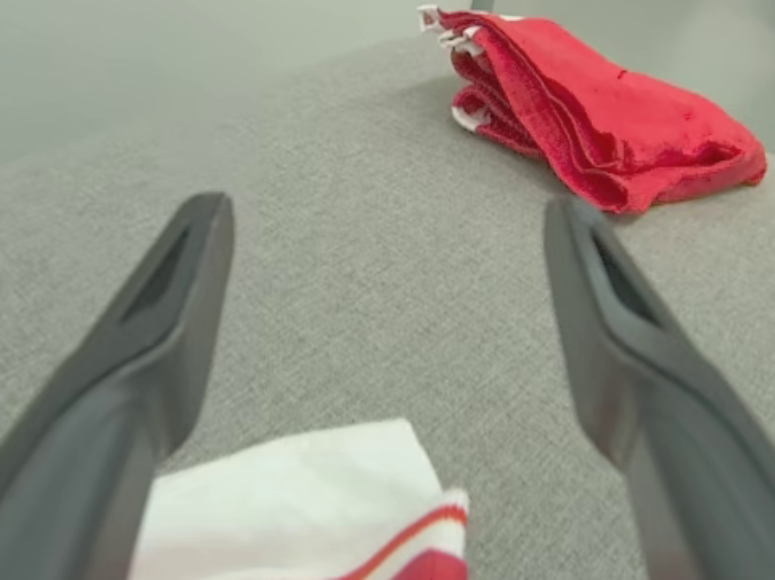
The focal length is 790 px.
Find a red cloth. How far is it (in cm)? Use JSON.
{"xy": [639, 142], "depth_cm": 40.6}
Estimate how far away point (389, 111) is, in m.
0.459
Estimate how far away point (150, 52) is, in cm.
73.9
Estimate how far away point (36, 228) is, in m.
0.328
